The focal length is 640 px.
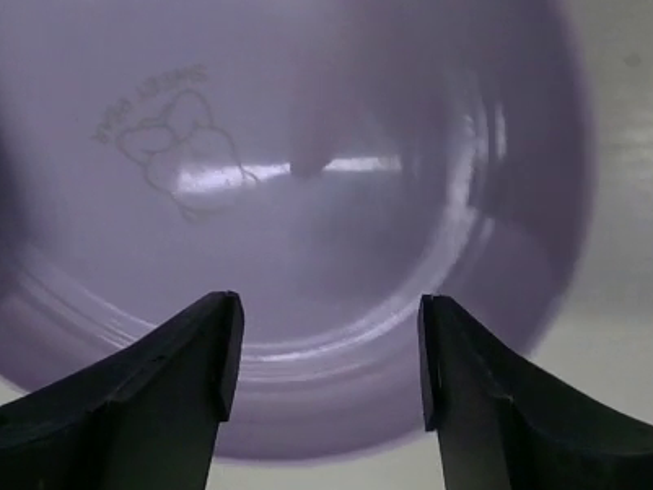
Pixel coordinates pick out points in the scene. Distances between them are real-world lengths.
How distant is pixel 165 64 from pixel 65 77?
0.095 ft

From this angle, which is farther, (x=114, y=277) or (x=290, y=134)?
(x=114, y=277)

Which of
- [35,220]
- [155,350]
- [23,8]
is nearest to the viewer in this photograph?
[155,350]

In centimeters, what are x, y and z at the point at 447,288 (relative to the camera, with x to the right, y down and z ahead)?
(3.4, 1.2, 17.9)

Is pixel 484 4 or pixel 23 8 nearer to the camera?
pixel 484 4

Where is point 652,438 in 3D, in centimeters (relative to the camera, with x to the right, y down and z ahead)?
(3.5, 2.1, 6.7)

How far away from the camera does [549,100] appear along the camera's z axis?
144 mm

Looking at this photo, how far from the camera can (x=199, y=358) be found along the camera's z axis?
0.122m

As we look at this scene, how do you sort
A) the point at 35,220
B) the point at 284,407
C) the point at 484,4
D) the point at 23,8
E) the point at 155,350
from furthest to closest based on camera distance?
1. the point at 284,407
2. the point at 35,220
3. the point at 23,8
4. the point at 484,4
5. the point at 155,350

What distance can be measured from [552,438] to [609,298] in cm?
12.1

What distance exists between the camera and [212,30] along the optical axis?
0.152 m

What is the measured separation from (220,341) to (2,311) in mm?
120

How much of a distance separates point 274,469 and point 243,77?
0.161 metres

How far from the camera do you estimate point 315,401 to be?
0.222m

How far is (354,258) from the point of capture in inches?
7.23

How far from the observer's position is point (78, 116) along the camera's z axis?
174mm

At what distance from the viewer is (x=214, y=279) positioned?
200 millimetres

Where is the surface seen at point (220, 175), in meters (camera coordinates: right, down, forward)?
(-0.029, -0.019, 0.176)

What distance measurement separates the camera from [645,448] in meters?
0.061

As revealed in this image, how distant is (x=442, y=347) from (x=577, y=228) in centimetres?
6.3

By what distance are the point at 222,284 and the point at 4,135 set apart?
2.96 inches

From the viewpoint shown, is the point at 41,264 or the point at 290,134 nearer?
the point at 290,134

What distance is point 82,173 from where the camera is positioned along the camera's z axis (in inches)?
7.30
